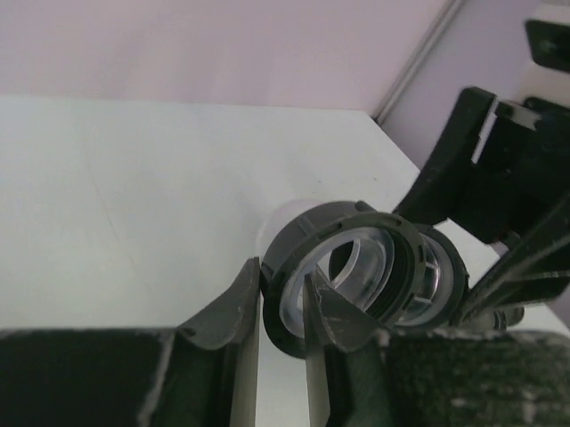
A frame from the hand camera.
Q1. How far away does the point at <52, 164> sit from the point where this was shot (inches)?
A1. 17.0

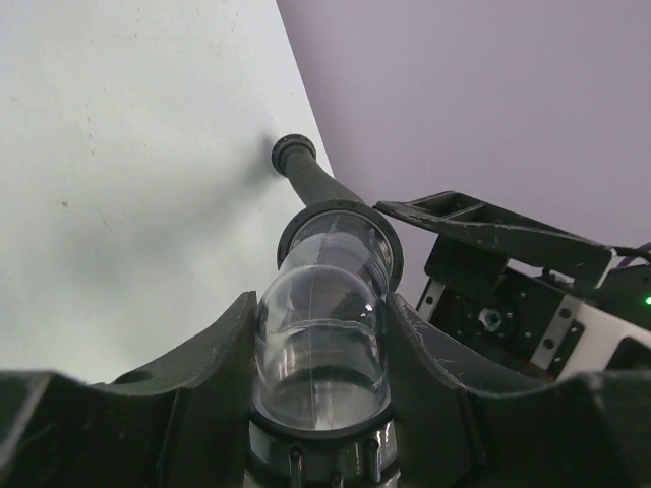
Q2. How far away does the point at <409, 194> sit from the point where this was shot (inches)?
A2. 32.3

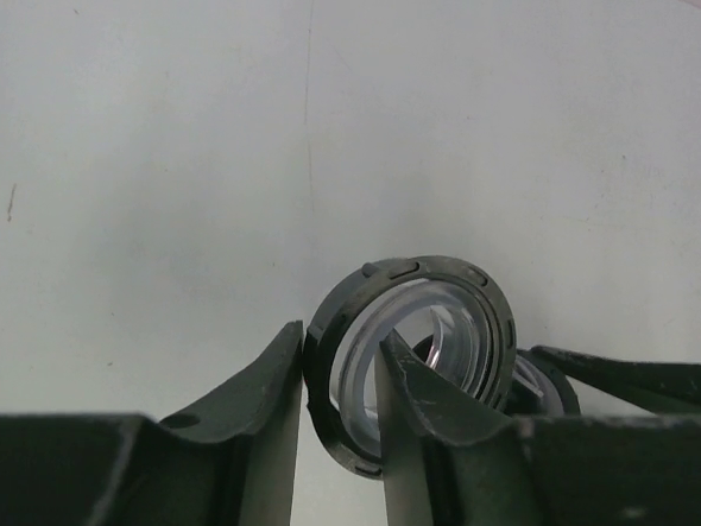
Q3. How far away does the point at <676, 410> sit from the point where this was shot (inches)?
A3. 6.9

